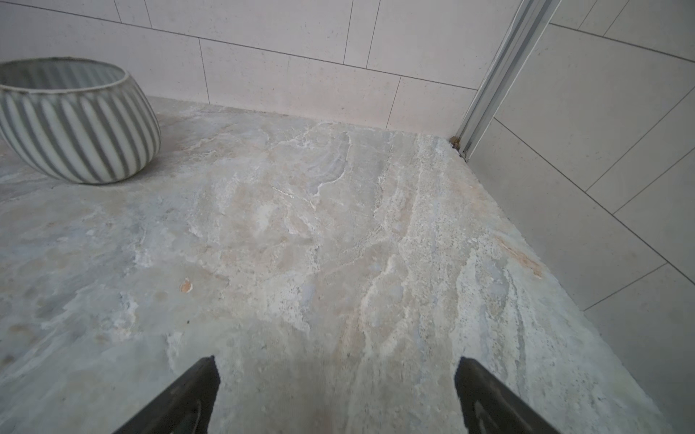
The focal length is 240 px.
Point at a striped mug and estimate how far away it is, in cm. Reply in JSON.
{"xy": [78, 121], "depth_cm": 17.9}
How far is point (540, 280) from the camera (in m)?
0.243
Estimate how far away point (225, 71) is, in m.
0.380
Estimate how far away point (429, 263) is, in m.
0.232
